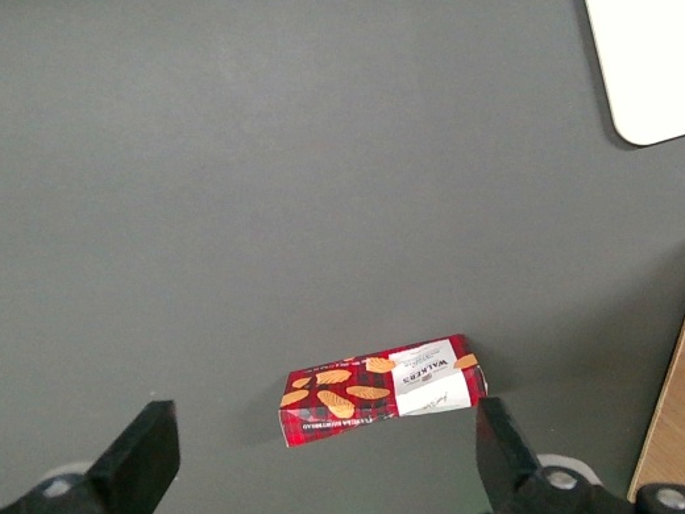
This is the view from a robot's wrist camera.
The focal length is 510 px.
I'd like to know the distance between the point at (494,208) and the spot seen at (383,389). Tell me briefly. Answer: Approximately 0.240 metres.
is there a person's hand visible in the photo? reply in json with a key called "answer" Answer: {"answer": "no"}
Find the distance between the point at (540,186) and the camera. Tell me briefly. Answer: Maybe 0.578 metres.
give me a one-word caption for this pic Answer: shortbread
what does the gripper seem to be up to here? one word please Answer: grasping
Please report the distance between the lens and the spot seen at (383,389). Tell me briefly. Answer: Its depth is about 0.539 metres.
